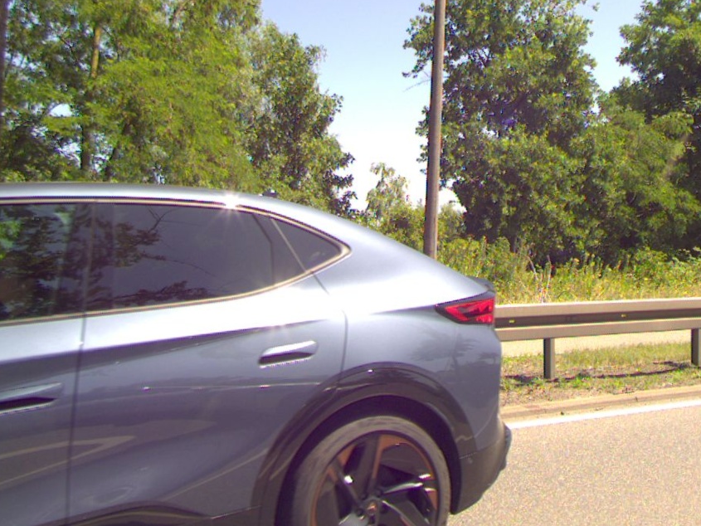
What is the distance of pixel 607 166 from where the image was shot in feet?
80.4

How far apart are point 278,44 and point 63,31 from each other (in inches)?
276

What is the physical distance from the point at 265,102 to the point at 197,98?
12.1m

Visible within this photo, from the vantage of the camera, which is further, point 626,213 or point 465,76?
point 626,213

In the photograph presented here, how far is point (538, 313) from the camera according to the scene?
362 cm

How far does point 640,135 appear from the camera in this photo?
2612cm

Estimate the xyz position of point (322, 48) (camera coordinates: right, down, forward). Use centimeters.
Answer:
(-107, -796, 3114)

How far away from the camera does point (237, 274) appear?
3.54 meters

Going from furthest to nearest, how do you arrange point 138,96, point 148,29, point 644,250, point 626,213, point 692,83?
1. point 692,83
2. point 626,213
3. point 644,250
4. point 148,29
5. point 138,96

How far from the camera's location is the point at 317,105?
2576 centimetres

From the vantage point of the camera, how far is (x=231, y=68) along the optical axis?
76.2 ft

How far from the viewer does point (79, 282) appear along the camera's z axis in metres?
2.86

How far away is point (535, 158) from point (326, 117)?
751 centimetres

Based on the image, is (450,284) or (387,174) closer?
(450,284)

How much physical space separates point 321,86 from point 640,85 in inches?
497

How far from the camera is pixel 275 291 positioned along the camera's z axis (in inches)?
136

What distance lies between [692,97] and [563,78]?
661cm

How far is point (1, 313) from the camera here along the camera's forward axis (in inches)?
106

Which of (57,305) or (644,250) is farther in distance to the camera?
(644,250)

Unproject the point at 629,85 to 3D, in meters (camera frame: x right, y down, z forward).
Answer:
(11.68, -7.15, 33.51)

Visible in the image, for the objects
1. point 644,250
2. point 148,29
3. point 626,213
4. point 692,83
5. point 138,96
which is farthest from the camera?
point 692,83

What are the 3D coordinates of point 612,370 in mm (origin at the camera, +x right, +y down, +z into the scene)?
(2534, 989, 7858)

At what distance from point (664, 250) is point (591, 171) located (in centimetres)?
519
